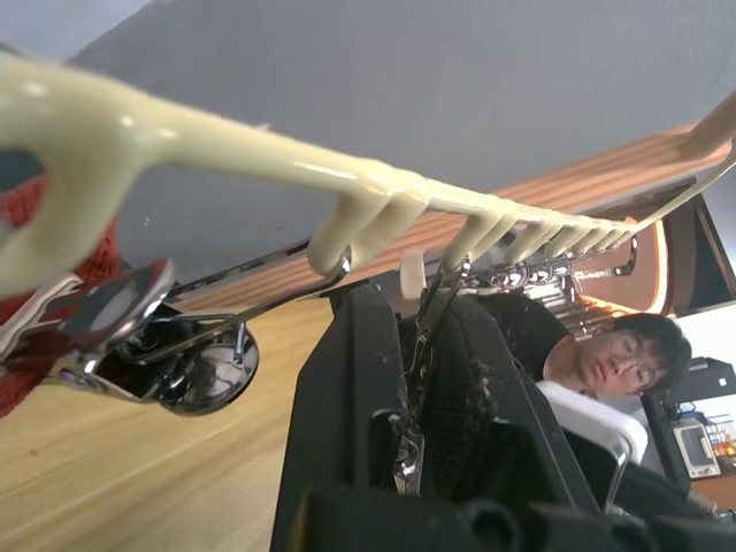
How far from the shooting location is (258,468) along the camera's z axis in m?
0.393

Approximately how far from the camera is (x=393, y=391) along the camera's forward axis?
6.5cm

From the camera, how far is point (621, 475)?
0.473 ft

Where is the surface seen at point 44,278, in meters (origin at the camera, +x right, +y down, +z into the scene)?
(-0.046, 0.000, 0.064)

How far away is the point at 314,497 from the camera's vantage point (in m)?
0.049

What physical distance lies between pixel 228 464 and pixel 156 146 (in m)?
0.370

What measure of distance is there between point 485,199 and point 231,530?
36.0 cm

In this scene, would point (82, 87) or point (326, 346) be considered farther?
point (326, 346)

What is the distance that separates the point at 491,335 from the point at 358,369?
0.078ft

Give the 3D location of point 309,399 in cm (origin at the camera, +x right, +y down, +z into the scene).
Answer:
(-0.8, 1.8, 6.5)

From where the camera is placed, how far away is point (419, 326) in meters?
0.084

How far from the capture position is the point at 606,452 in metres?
0.144

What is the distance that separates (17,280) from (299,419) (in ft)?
0.143

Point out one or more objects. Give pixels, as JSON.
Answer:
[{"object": "metal clip", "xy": [416, 365]}, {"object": "person", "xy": [610, 350]}]

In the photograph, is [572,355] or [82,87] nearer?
[82,87]

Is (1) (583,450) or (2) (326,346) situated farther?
(1) (583,450)

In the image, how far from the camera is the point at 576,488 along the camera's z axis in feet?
0.195

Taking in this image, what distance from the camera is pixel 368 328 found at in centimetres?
7.5
